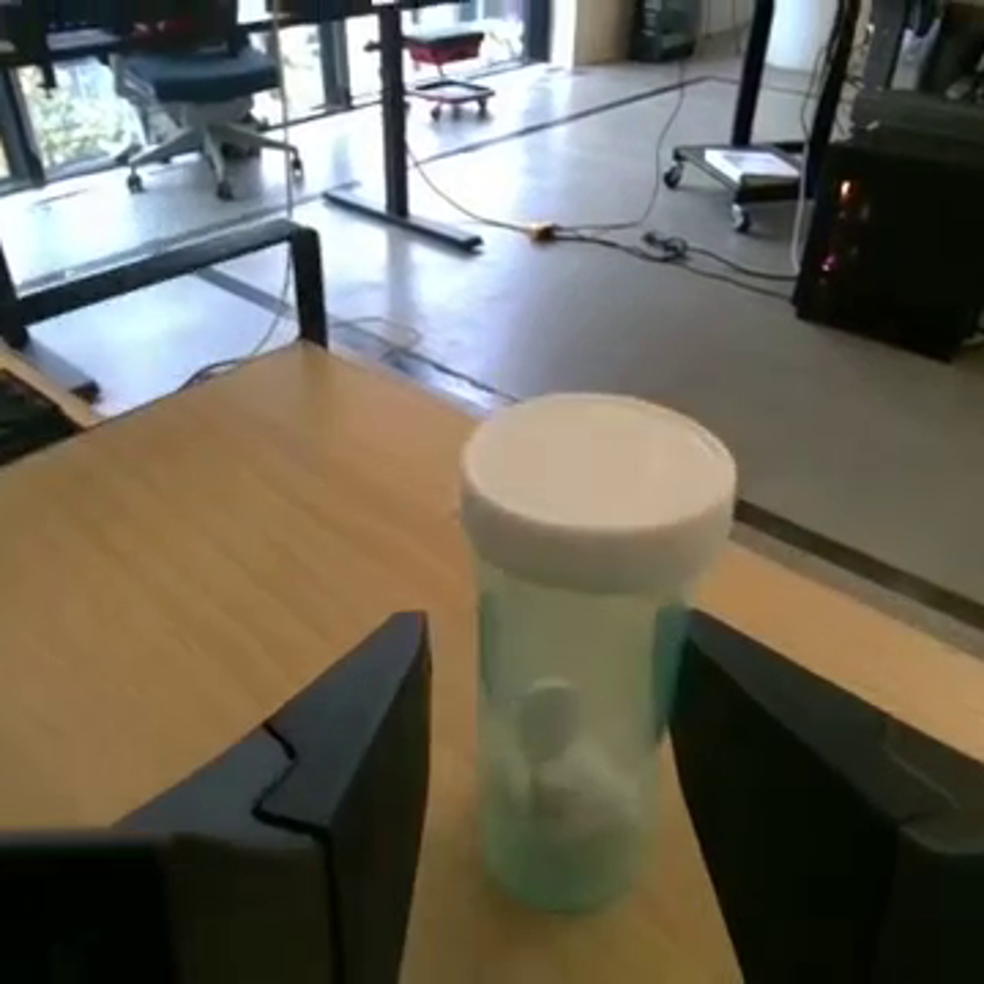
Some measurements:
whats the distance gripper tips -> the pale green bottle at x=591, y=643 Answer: The distance separating the pale green bottle at x=591, y=643 from the fingertips is 2.5 cm.
